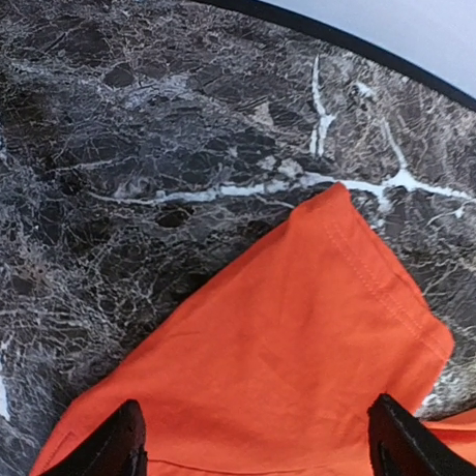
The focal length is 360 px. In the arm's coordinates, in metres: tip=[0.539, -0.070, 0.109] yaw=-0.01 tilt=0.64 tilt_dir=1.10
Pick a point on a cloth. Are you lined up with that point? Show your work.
Cloth: pixel (260, 378)
Spot straight below the gripper: (206, 359)
Gap right in the picture ≈ 0.028 m
Gap up in the picture ≈ -0.013 m
Picture right, in the arm's axes = (cos(yaw), sin(yaw)) = (cos(-0.01), sin(-0.01)) = (1.000, -0.010)
Picture up, in the arm's axes = (-sin(yaw), cos(yaw)) = (0.010, 1.000)
Move = gap right × picture right + gap up × picture up = 0.028 × (1.000, -0.010) + (-0.013) × (0.010, 1.000) = (0.028, -0.013) m
Target = tip + move = (0.539, -0.070) + (0.028, -0.013) = (0.567, -0.083) m
Length of the move = √(0.028² + (-0.013)²) = 0.031 m
Lined up (within 0.02 m)? 0.031 ≥ 0.02, so no
